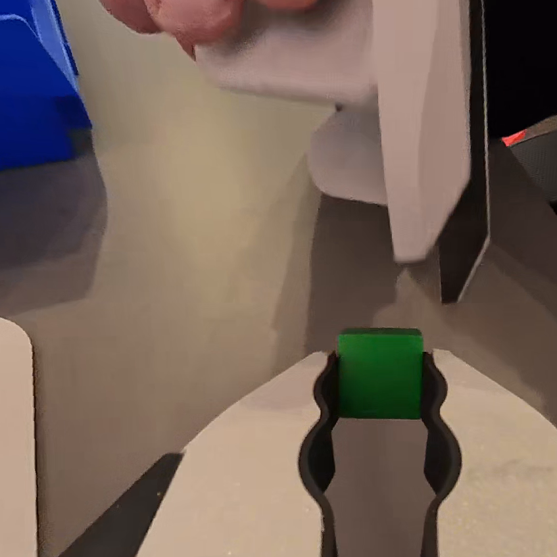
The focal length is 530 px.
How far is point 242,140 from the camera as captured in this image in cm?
47.1

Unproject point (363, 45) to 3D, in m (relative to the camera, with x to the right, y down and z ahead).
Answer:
(0.019, -0.044, 0.115)

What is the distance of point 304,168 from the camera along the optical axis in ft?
1.484

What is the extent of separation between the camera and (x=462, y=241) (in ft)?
0.515

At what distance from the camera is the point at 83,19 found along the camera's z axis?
0.571 metres

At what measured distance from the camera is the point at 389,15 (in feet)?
0.353

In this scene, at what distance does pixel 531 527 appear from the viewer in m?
0.066

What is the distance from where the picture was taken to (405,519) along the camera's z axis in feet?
0.875

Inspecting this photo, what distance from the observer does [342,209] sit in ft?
1.390

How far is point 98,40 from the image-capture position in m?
0.552

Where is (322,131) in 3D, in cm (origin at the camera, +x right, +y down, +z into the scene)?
(1.8, -4.6, 19.0)
